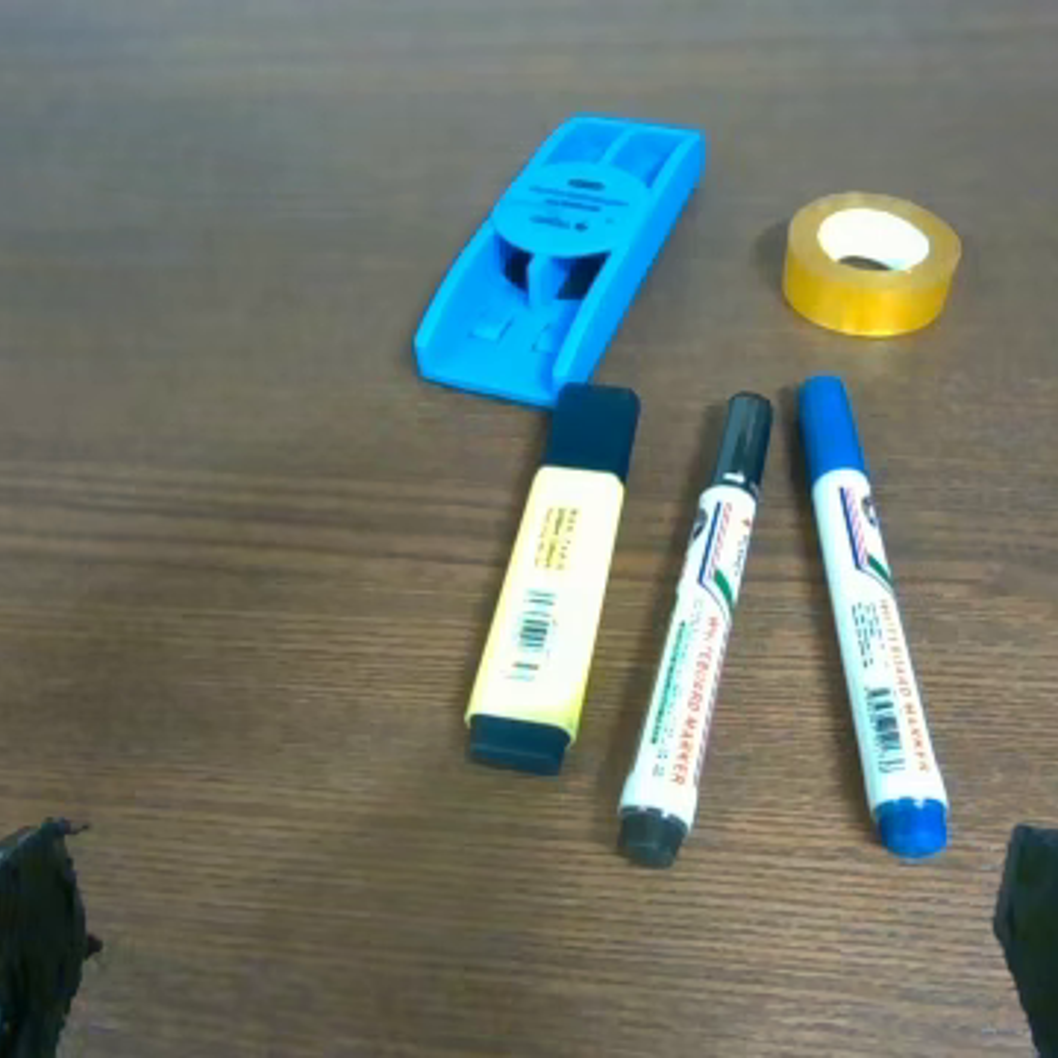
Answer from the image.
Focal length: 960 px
To turn away from the yellow tape roll, should the wrist camera pan left or right?
[a] left
[b] right

[a] left

Which way does the yellow tape roll travel if it's shoved inward, toward the photo's middle, left or right?
[a] left
[b] right

[a] left

